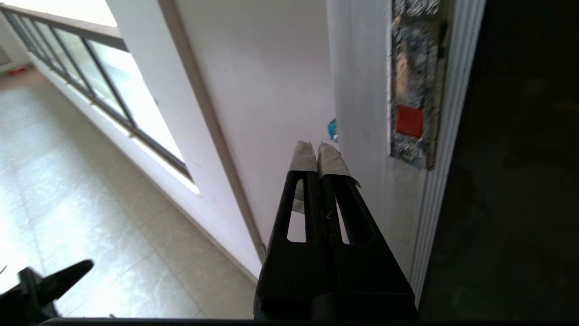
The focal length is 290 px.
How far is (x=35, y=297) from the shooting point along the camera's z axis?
0.472 meters

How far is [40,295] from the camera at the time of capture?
48.0 centimetres

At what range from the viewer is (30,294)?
473 mm

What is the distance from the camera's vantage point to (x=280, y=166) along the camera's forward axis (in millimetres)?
771

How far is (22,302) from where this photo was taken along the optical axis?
1.529 ft

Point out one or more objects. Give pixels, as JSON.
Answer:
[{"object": "latch", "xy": [409, 121]}, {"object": "window", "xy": [113, 90]}]
